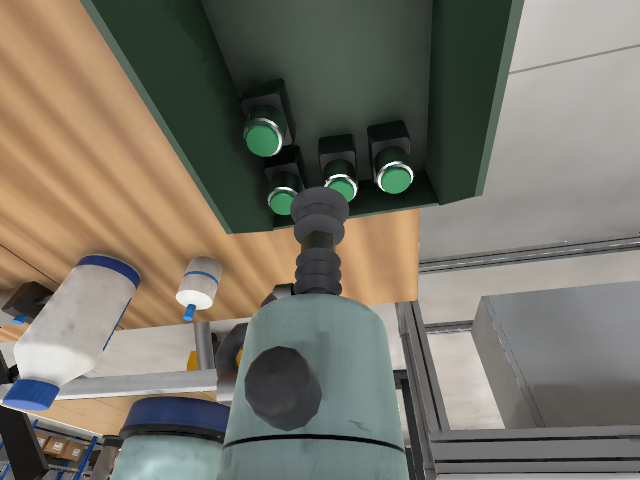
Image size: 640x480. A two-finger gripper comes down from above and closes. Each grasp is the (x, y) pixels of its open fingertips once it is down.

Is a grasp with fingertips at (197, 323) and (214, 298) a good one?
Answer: No

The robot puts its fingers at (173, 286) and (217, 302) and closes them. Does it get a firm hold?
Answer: Yes

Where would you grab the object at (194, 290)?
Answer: [[157, 284], [233, 301]]

